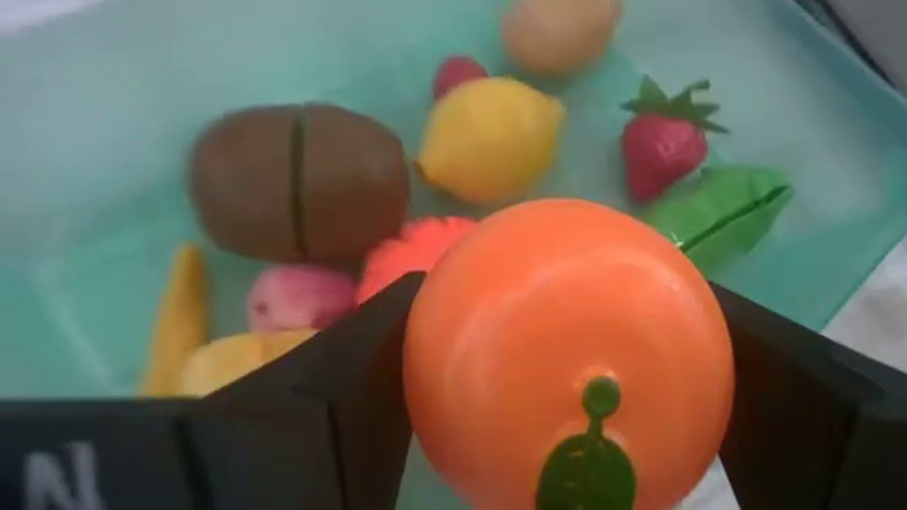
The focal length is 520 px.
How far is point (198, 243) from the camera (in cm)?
17.9
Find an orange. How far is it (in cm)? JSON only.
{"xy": [456, 367], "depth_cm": 6.9}
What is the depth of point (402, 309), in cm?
8.6
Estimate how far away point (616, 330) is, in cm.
6.8
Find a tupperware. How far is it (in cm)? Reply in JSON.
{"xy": [104, 32], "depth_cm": 20.1}
